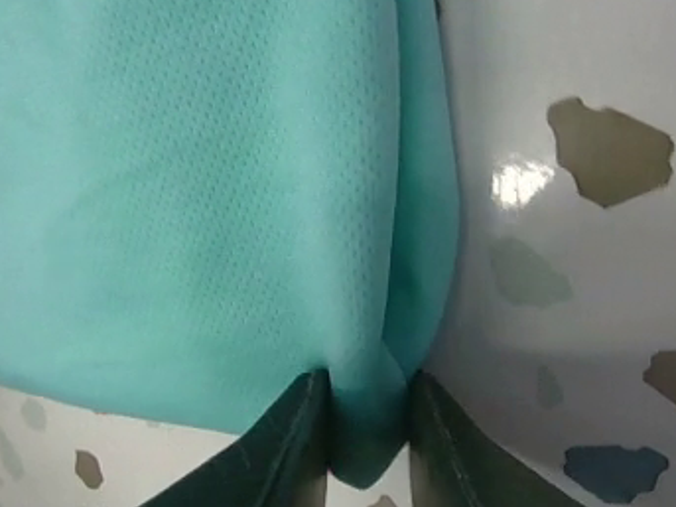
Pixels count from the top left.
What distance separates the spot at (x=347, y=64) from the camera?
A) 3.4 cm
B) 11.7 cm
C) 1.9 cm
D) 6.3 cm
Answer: B
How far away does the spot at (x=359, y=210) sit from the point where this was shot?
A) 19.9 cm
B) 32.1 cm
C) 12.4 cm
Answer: C
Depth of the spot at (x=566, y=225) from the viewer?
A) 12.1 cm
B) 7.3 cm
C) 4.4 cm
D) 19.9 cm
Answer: A
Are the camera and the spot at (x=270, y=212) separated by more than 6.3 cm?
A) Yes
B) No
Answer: A
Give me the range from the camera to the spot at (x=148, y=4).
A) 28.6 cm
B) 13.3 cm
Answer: B
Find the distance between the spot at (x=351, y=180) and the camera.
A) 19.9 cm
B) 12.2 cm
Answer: B
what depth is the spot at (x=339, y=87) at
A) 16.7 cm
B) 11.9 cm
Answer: B
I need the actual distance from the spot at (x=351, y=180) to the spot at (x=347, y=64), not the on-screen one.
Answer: 1.8 cm
